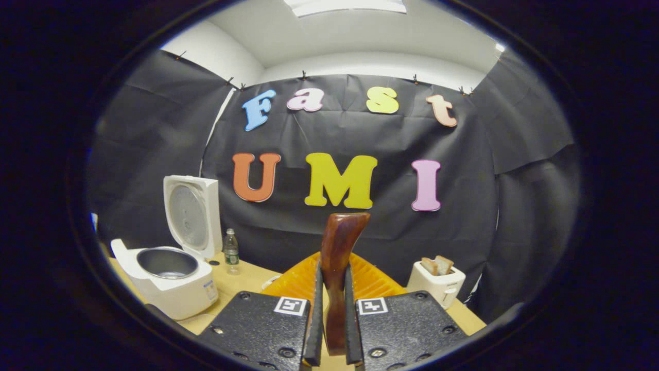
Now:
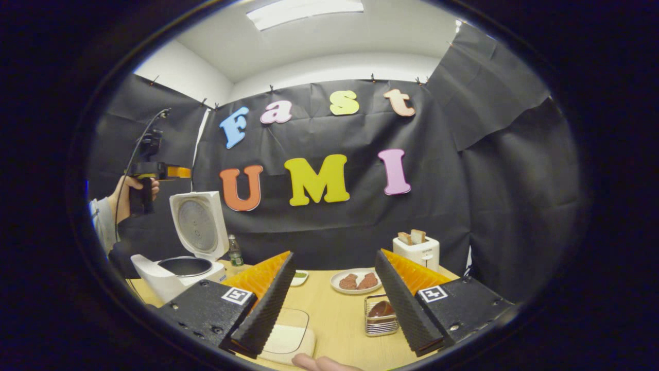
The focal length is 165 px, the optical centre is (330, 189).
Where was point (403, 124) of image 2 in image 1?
[443, 134]
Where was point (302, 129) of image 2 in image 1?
[332, 122]
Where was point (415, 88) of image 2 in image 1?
[458, 98]
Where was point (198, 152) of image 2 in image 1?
[215, 131]
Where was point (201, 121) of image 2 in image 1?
[224, 100]
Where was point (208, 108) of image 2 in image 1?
[233, 87]
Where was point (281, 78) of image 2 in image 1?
[315, 67]
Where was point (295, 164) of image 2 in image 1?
[318, 159]
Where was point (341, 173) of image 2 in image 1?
[367, 178]
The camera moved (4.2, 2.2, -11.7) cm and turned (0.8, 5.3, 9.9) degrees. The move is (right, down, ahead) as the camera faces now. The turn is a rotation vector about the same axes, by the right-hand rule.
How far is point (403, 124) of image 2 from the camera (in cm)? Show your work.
Same point in image 1: (443, 134)
Lens distortion: too large to triangulate
Depth: about 96.0 cm
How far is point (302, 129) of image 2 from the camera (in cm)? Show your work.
Same point in image 1: (332, 122)
Lens distortion: too large to triangulate
Depth: about 97.1 cm
